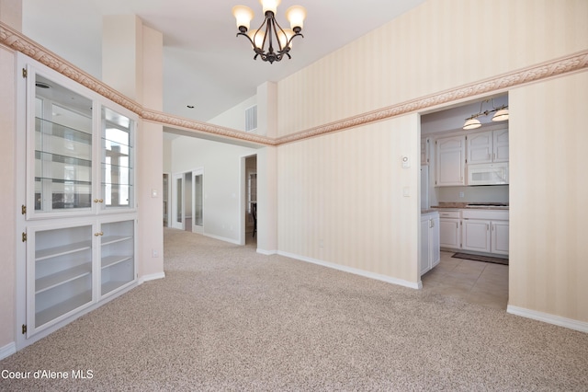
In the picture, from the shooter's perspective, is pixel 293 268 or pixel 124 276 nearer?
pixel 124 276

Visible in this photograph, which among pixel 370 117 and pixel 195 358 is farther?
pixel 370 117

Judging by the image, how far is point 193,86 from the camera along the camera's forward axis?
5141 mm

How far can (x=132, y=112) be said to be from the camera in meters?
3.05

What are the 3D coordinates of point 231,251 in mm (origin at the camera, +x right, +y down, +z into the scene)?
(-1358, 1200, 5227)

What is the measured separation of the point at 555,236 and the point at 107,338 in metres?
3.97

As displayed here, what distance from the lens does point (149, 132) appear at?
133 inches

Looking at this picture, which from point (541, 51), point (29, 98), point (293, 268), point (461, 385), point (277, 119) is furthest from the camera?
point (277, 119)

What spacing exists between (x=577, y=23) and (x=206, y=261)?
536cm

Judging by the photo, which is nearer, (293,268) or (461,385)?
(461,385)

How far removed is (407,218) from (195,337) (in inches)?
106

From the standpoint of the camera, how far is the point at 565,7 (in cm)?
212

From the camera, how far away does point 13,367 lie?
163cm

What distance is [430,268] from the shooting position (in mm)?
3557

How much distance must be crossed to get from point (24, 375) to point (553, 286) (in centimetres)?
415

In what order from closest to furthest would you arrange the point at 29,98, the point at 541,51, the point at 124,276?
the point at 29,98 → the point at 541,51 → the point at 124,276

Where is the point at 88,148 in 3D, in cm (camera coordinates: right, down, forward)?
(-216, -50, 254)

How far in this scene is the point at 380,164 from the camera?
133 inches

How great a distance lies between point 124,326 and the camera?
2.17 metres

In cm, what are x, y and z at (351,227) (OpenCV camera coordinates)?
(89, 49, 374)

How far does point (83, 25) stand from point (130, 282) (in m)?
3.44

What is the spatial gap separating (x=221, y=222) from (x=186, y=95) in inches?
130

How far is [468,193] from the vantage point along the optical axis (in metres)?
5.50
